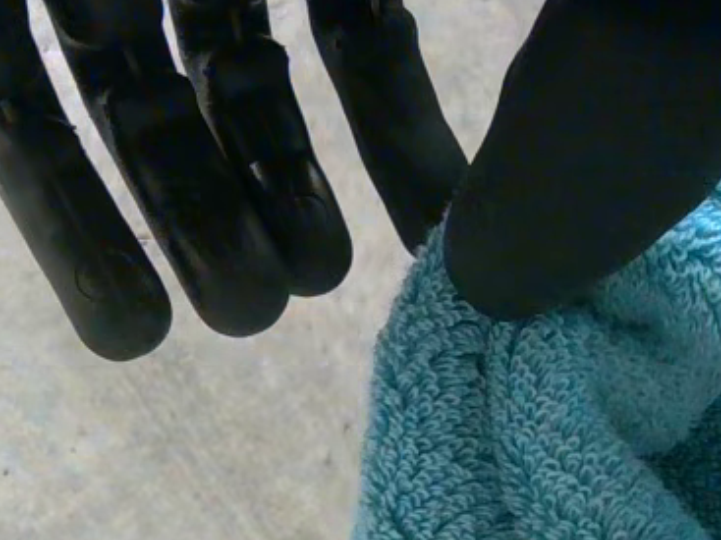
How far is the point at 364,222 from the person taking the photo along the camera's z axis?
807mm

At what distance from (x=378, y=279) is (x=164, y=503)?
0.306m

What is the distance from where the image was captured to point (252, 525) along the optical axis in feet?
2.252

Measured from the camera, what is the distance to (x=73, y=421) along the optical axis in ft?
2.132

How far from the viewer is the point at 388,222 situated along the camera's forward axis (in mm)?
817

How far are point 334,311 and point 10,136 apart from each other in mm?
655

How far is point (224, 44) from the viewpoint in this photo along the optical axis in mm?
142

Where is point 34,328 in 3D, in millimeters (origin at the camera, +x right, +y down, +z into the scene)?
(-284, 51, 657)

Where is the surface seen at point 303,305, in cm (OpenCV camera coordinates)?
(-5.7, 3.6, 75.9)

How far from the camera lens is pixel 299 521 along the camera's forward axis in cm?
70.4

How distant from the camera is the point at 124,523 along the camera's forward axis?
64.5 centimetres

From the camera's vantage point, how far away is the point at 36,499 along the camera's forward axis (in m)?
0.623

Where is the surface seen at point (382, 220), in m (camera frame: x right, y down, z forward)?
(0.022, -0.050, 0.815)

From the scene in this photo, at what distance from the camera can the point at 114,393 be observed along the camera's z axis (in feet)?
2.197
